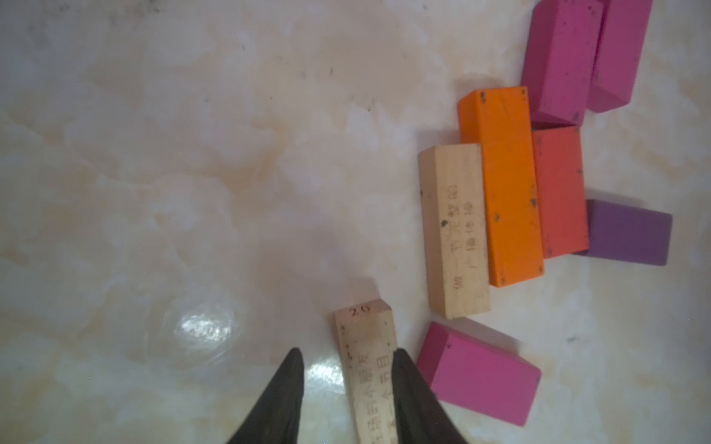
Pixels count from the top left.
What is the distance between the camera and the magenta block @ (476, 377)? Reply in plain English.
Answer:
I'd estimate 11.8 cm.
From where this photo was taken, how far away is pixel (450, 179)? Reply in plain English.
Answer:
11.2 cm or so.
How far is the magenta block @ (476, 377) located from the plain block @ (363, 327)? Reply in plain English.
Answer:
roughly 6.2 cm
